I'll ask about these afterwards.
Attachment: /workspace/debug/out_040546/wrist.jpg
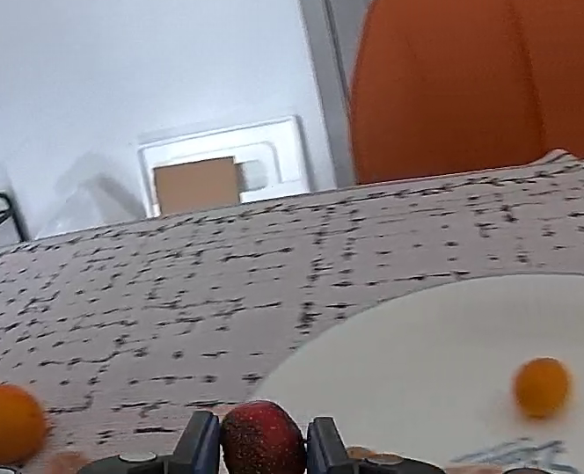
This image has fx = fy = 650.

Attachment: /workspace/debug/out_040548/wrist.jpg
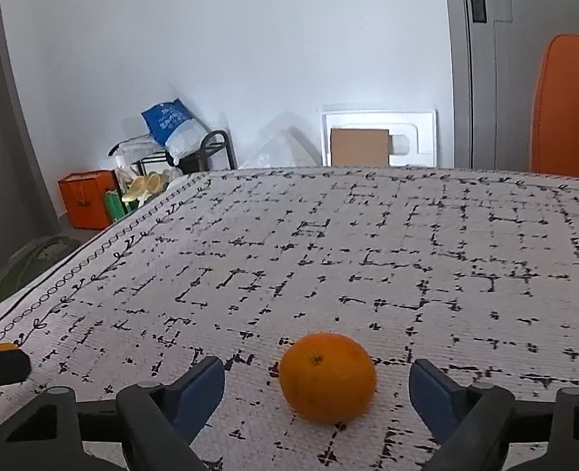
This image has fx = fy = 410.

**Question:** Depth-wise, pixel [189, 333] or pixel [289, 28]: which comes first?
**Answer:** pixel [189, 333]

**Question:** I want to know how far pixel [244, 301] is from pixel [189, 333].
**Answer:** 1.6 inches

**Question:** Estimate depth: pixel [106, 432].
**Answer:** 3.1 inches

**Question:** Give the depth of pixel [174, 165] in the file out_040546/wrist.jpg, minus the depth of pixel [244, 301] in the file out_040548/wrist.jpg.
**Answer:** 60.7 inches

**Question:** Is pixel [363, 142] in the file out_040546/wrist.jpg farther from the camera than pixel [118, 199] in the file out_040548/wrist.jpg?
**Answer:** no

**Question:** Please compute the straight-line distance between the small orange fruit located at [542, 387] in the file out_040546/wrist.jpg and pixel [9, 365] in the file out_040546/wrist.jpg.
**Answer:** 12.0 inches

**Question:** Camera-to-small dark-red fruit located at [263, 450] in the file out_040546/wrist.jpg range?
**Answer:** 4.7 inches

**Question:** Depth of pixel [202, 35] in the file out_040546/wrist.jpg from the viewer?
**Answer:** 66.7 inches

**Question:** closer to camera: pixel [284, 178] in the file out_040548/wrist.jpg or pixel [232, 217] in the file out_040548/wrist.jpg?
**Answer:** pixel [232, 217] in the file out_040548/wrist.jpg

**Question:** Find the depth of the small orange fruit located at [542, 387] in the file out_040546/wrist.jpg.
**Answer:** 9.4 inches

